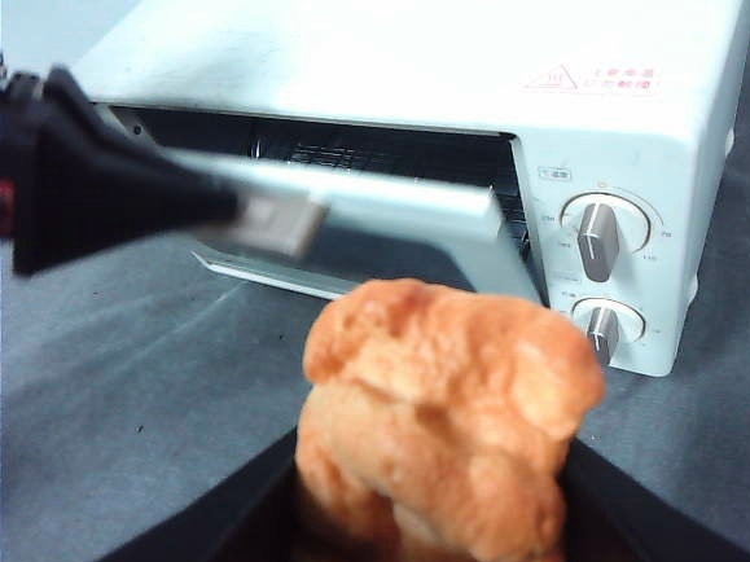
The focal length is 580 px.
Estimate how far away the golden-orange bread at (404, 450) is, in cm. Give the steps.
Actual size ~ 4.6 cm
Opposite edges: (298, 440), (564, 465)
Apparent size = sqrt((564 - 298)**2 + (465 - 440)**2) = 267 px
Depth = focal length * actual size / apparent size = 580 * 4.6 / 267 = 10.0 cm
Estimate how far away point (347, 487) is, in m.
0.09
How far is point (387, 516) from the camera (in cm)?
9.4
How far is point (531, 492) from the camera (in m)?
0.09
